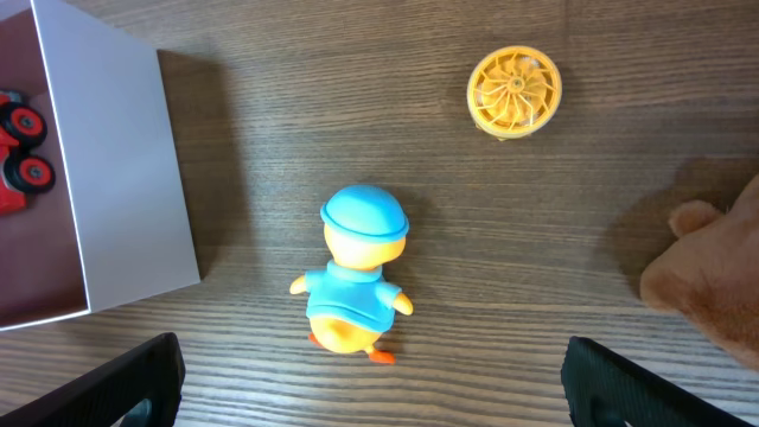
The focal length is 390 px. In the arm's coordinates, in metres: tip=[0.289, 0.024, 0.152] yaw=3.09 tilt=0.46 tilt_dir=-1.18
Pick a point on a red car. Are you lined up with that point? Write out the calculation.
Red car: pixel (27, 173)
Spot straight below the gripper: (428, 261)
Offset right in the picture ≈ -0.323 m
Offset up in the picture ≈ 0.061 m
Picture right, in the arm's axes = (cos(yaw), sin(yaw)) = (cos(3.09), sin(3.09)) = (-0.999, 0.052)
Picture up, in the arm's axes = (-sin(yaw), cos(yaw)) = (-0.052, -0.999)
Move = offset right * picture right + offset up * picture up = -0.323 * (-0.999, 0.052) + 0.061 * (-0.052, -0.999) = (0.320, -0.078) m
Target = tip + move = (0.289, 0.024) + (0.320, -0.078) = (0.609, -0.054) m
Distance to move = sqrt(0.320^2 + (-0.078)^2) = 0.329 m
Lined up (within 0.02 m)? 0.329 >= 0.02, so no
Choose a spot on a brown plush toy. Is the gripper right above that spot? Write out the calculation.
Brown plush toy: pixel (700, 282)
Spot straight below the gripper: (428, 261)
Offset right in the picture ≈ 0.131 m
Offset up in the picture ≈ 0.003 m
Picture right, in the arm's axes = (cos(yaw), sin(yaw)) = (cos(3.09), sin(3.09)) = (-0.999, 0.052)
Picture up, in the arm's axes = (-sin(yaw), cos(yaw)) = (-0.052, -0.999)
Move = offset right * picture right + offset up * picture up = 0.131 * (-0.999, 0.052) + 0.003 * (-0.052, -0.999) = (-0.131, 0.004) m
Target = tip + move = (0.289, 0.024) + (-0.131, 0.004) = (0.158, 0.028) m
Distance to move = sqrt((-0.131)^2 + 0.004^2) = 0.131 m
Lined up (within 0.02 m)? 0.131 >= 0.02, so no
